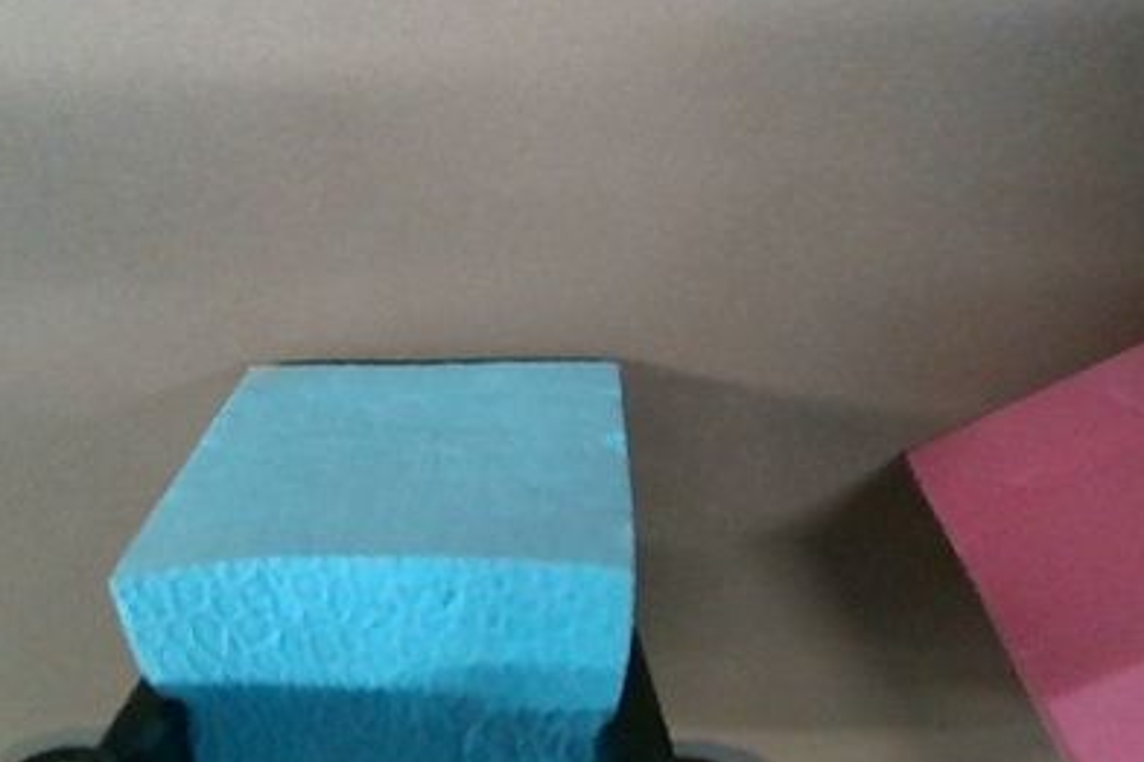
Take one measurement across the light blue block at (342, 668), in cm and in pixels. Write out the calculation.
Actual size: about 5.4 cm
Opposite edges: (141, 668), (623, 668)
Size in the image = 623 - 141 = 482 px
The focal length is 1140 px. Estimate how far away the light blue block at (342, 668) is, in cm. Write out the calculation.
Depth = focal length * actual size / size in the image = 1140 * 5.4 / 482 = 12.8 cm
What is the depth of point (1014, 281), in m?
0.167
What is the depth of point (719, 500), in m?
0.185
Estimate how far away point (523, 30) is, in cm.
16.3
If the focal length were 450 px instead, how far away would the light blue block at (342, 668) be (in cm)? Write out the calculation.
Depth = focal length * actual size / size in the image = 450 * 5.4 / 482 = 5.0 cm
